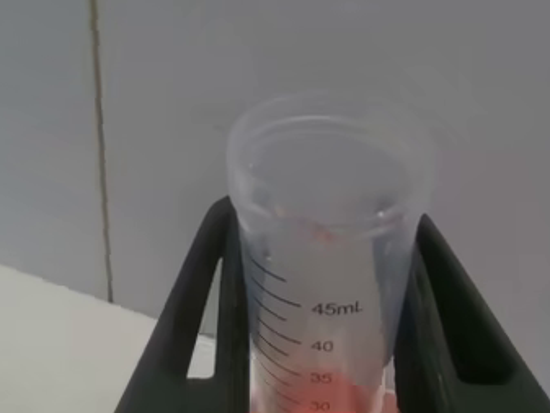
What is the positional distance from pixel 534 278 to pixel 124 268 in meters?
0.294

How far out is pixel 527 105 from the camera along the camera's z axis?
0.269 metres

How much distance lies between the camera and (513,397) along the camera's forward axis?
7.4cm

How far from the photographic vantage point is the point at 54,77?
344 millimetres

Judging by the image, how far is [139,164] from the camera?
359mm

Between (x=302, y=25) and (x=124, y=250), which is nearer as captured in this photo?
(x=302, y=25)

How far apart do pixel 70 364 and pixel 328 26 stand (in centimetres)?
30.1

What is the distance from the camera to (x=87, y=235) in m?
0.413

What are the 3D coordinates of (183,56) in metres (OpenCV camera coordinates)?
(-0.052, -0.086, 0.309)

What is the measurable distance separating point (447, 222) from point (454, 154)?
0.044 m

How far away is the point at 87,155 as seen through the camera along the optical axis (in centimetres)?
36.9

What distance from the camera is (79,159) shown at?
373 mm

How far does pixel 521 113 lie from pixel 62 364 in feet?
1.150

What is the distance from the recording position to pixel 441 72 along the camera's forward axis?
27.3 cm

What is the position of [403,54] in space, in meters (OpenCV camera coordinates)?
(0.065, -0.077, 0.274)

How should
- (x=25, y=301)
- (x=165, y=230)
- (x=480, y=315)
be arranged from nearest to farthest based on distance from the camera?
1. (x=480, y=315)
2. (x=165, y=230)
3. (x=25, y=301)

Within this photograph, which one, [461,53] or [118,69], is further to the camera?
[118,69]

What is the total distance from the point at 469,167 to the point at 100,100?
22.9 cm

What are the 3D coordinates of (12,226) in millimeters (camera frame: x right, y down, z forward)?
(-217, 16, 434)

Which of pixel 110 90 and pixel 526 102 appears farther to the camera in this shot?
pixel 110 90

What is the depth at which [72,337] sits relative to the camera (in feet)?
1.355

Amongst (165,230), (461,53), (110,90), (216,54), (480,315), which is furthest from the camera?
(165,230)
